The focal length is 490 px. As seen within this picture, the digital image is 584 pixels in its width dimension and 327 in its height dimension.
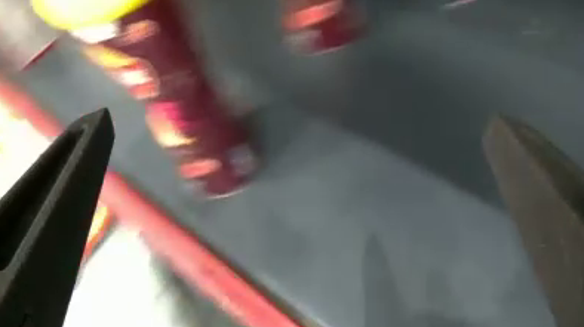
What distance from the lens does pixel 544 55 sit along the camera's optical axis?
0.42 m

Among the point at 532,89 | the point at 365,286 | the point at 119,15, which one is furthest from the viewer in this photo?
the point at 532,89

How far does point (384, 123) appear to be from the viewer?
41.1 cm

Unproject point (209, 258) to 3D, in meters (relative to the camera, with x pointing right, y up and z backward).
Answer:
(-0.064, -0.073, -0.375)

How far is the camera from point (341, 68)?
1.464 ft

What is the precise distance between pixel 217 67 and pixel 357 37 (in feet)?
0.46

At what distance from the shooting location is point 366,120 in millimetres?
414

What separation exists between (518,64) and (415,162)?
0.13 m

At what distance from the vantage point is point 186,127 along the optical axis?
314 millimetres

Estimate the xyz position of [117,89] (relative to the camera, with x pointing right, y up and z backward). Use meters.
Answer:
(-0.177, 0.075, -0.478)

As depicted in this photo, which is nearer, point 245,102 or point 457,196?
point 457,196

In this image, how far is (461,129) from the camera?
0.40 meters

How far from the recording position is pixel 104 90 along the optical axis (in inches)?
18.86

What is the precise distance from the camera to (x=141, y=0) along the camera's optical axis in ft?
0.75

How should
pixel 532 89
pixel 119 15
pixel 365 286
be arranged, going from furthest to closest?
pixel 532 89, pixel 365 286, pixel 119 15

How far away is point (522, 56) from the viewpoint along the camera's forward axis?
423 mm

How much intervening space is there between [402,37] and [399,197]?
16.5 cm

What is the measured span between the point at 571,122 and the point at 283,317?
0.27m

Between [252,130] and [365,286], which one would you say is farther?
[252,130]

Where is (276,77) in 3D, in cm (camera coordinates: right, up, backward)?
(-1.5, 8.1, -45.3)

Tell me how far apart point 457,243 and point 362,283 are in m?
0.07

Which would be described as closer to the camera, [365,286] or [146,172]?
[365,286]

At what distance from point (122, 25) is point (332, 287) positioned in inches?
8.88
